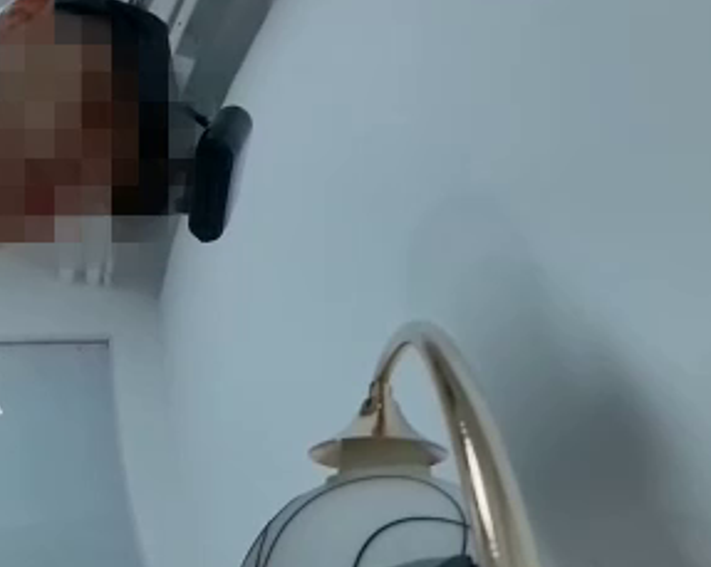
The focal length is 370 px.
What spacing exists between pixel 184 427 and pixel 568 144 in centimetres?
171.1

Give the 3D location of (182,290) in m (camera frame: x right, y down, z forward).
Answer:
(-0.772, 0.013, 1.719)

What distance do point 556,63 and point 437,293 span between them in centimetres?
31.0

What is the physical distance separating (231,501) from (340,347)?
0.782m

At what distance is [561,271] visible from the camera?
0.335 meters

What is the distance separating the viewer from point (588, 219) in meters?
0.320

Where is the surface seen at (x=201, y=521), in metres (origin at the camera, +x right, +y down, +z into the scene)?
(-0.679, 0.907, 1.352)

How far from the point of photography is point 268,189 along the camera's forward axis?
97.4 cm

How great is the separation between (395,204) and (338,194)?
165 millimetres

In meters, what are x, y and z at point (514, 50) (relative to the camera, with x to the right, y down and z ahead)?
(0.178, -0.305, 0.430)

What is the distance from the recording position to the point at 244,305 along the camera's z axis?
1.014 meters

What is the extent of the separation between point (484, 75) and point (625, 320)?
368mm

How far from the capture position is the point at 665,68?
0.274 m

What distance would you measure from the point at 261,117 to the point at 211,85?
927mm

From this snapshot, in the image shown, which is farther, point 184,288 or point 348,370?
point 184,288

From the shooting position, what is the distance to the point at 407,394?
48.0 cm

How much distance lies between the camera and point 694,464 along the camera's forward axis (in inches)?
7.76

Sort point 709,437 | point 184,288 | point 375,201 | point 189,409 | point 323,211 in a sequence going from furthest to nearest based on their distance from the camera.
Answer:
1. point 184,288
2. point 189,409
3. point 323,211
4. point 375,201
5. point 709,437

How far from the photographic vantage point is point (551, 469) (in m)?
0.305

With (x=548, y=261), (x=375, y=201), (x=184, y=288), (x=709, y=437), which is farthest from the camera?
(x=184, y=288)

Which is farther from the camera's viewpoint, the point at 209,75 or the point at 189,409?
the point at 209,75

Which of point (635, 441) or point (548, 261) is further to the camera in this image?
point (548, 261)

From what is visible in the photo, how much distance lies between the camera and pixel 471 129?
18.26 inches
